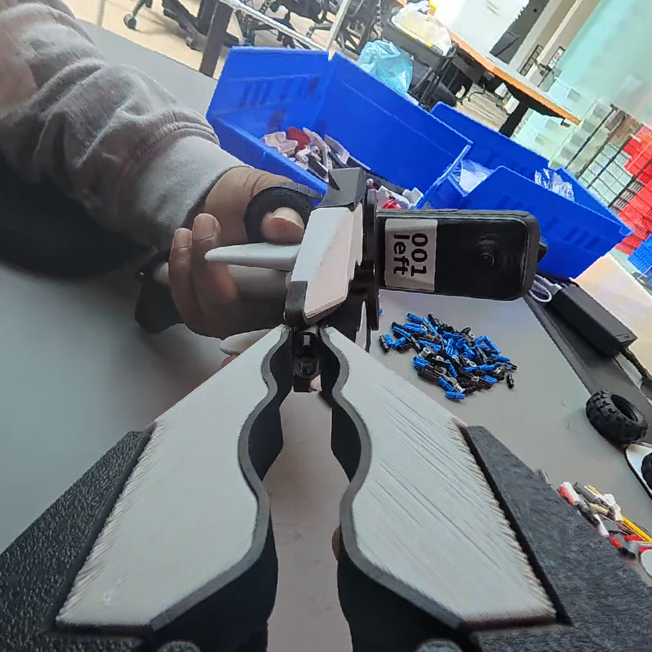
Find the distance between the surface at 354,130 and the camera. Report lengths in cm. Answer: That's 71.2 cm.
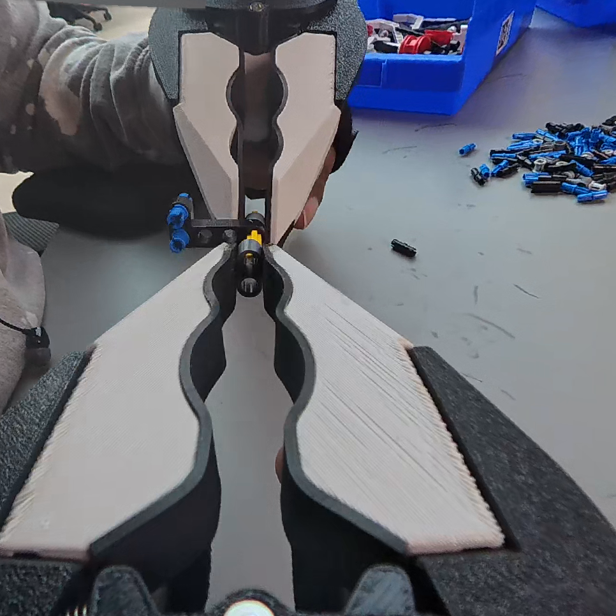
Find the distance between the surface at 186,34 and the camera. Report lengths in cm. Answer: That's 21.0 cm.
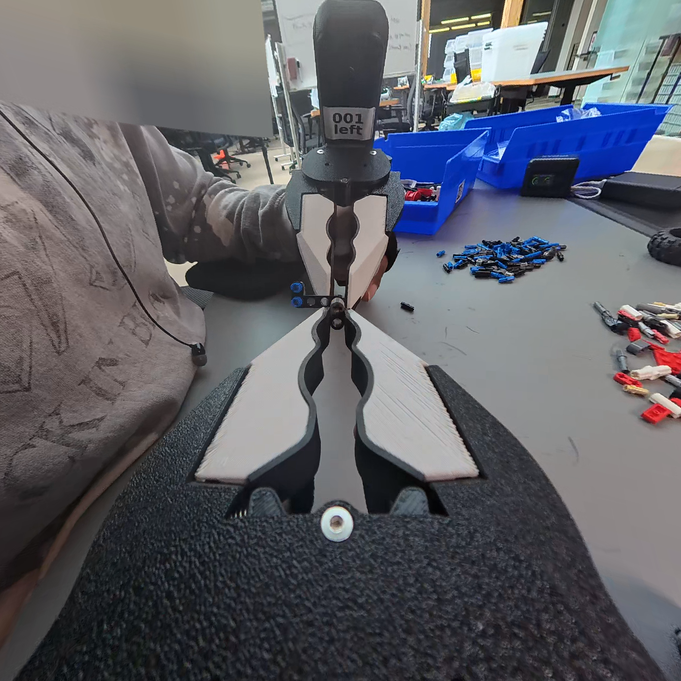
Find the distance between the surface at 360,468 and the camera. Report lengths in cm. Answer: That's 8.0 cm.
